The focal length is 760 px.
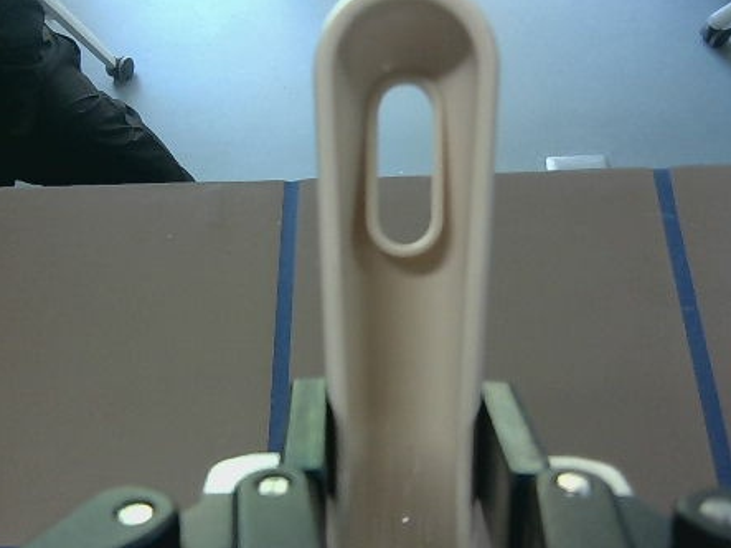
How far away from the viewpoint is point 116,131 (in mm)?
1024

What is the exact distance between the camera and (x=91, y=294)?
0.471m

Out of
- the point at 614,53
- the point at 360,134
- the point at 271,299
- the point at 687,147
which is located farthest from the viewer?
the point at 614,53

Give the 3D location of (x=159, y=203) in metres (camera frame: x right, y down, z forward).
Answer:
(-0.136, -0.046, 0.498)

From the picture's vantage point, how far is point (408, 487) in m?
0.155

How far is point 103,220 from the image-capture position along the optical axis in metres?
0.495

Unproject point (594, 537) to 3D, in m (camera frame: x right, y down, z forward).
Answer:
(0.028, 0.033, 0.097)

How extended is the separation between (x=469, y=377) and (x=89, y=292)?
382 mm

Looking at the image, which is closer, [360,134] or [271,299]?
[360,134]

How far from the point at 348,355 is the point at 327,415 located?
12 millimetres

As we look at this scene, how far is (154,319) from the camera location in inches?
18.11

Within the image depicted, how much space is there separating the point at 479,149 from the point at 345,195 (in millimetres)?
25

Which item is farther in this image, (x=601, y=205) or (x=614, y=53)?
(x=614, y=53)

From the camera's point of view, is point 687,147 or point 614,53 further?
point 614,53

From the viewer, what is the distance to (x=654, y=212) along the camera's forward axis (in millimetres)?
473

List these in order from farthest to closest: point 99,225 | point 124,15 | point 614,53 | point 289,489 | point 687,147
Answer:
point 124,15
point 614,53
point 687,147
point 99,225
point 289,489

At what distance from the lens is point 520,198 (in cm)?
48.3

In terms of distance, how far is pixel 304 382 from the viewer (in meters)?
0.150

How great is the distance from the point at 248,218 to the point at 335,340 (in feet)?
1.162

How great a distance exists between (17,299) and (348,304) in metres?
0.392

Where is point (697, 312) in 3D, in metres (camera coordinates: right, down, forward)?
(0.188, 0.022, 0.438)

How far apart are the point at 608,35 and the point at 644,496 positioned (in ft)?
4.771

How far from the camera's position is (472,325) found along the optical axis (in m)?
0.142
